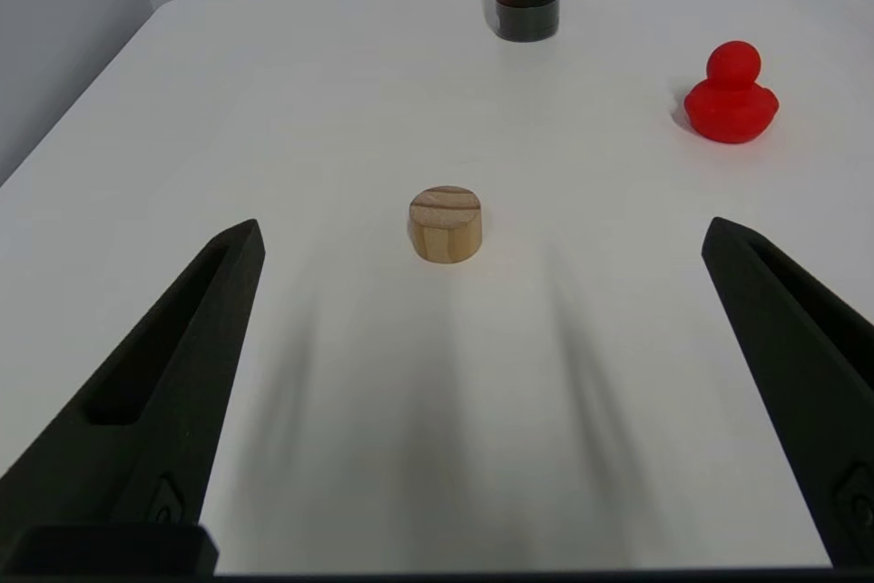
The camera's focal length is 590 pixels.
Measure the width of the wooden block @ (444, 207) from the image.
A: 67 mm
B: 144 mm
C: 31 mm

C: 31 mm

How about the red rubber duck @ (731, 107), does it exceed 20 mm across?
A: No
B: Yes

B: Yes

How far is the wooden block @ (444, 207) away from the red rubber duck @ (731, 107)?
A: 47 mm
B: 87 mm
C: 162 mm

C: 162 mm

Which is nearest the camera out of the wooden block @ (444, 207) and the red rubber duck @ (731, 107)?
A: the red rubber duck
B: the wooden block

B: the wooden block

